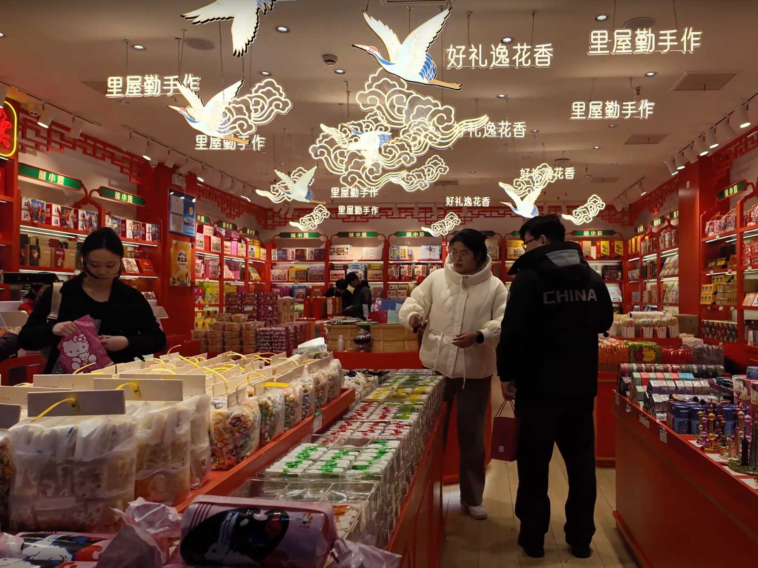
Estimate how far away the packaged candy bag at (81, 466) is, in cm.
110.5
